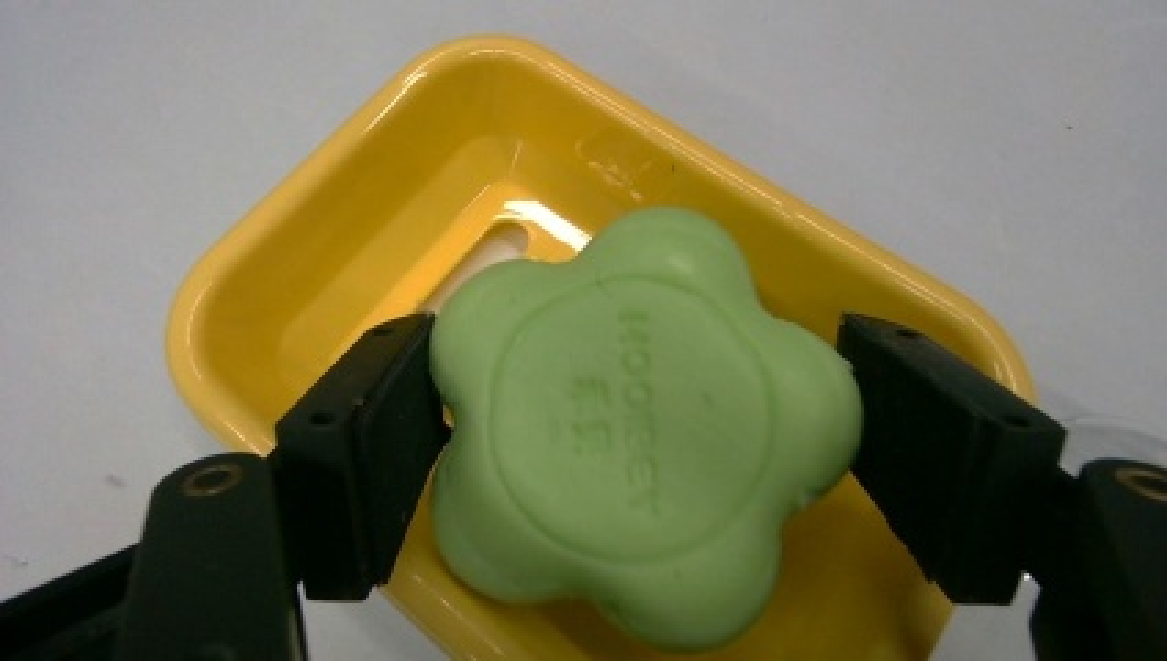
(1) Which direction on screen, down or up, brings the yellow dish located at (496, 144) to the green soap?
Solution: Down.
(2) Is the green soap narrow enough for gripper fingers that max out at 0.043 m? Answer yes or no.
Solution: No.
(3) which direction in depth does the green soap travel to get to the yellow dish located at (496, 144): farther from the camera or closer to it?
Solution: Farther.
